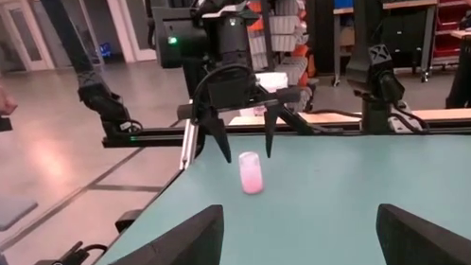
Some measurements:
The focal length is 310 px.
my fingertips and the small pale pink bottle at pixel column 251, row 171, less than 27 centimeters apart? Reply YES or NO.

NO

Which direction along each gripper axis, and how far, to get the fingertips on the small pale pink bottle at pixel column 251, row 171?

left: 4.0 centimeters, then down: 12.3 centimeters, then forward: 34.1 centimeters

